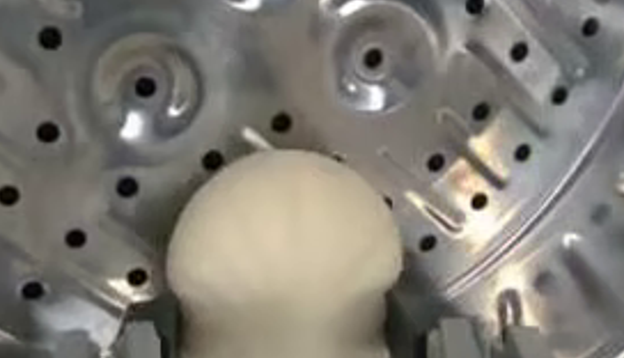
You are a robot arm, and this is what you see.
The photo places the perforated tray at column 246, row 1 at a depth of 22.0 cm.
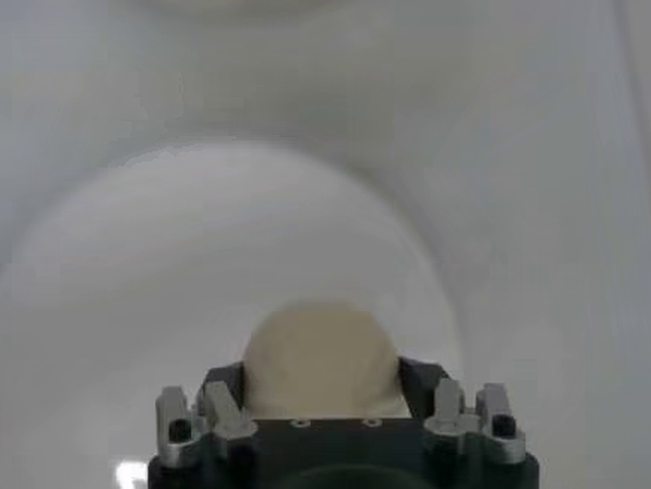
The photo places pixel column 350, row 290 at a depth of 34.9 cm.
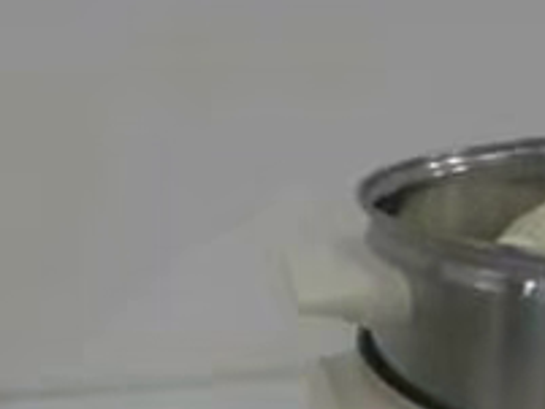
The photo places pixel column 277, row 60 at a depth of 70.9 cm.
